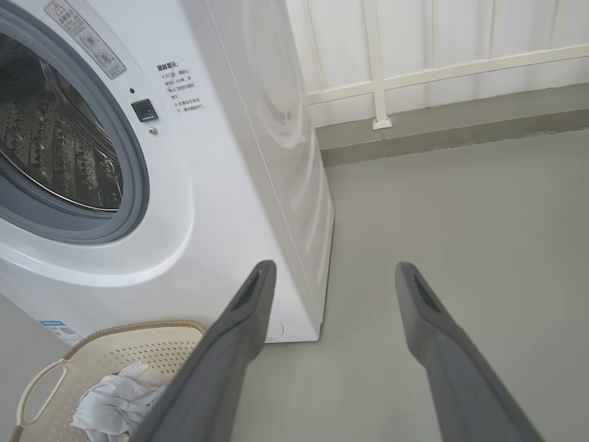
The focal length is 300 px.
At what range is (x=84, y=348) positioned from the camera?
0.546 meters

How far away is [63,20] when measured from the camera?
28.9 centimetres

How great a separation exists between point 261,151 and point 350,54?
0.824 m

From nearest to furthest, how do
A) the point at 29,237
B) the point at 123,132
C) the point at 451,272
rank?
the point at 123,132 < the point at 29,237 < the point at 451,272

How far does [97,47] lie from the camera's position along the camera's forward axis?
0.302 meters

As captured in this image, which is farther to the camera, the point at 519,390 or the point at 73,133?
the point at 73,133

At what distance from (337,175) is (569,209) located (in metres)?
0.650

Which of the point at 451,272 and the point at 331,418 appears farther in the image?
the point at 451,272

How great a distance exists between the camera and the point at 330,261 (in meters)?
0.712

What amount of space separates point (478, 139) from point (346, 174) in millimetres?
459

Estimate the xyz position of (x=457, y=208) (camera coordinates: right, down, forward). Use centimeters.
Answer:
(41.4, -3.1, 73.0)

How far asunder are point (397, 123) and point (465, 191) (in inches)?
16.75

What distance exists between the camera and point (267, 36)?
433 millimetres

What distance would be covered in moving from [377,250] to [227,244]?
0.398 meters

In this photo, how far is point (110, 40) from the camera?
294mm

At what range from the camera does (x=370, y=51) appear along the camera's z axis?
0.938 meters

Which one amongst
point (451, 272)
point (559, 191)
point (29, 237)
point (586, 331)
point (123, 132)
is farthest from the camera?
point (559, 191)

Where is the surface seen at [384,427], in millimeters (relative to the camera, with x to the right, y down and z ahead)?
(126, 289, 409)

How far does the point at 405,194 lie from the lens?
83.9 centimetres

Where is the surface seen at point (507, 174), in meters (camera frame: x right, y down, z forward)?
(0.591, -0.131, 0.780)

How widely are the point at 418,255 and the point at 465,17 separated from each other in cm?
78.5

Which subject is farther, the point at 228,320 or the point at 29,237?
the point at 29,237

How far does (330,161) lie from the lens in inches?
42.32
